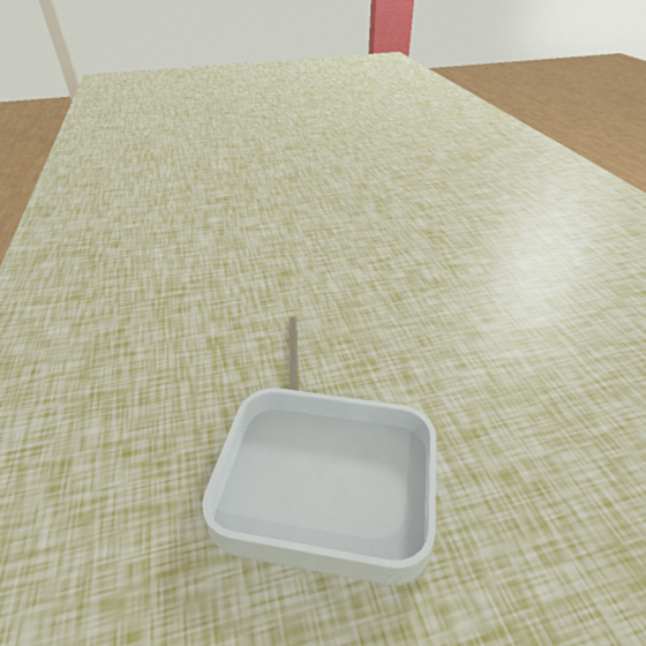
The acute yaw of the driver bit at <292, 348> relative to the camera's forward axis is 3°.
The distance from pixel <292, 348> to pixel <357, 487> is 0.124 m.
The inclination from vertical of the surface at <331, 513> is 90°.
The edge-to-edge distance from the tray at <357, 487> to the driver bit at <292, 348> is 0.009 m.
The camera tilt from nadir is 49°.
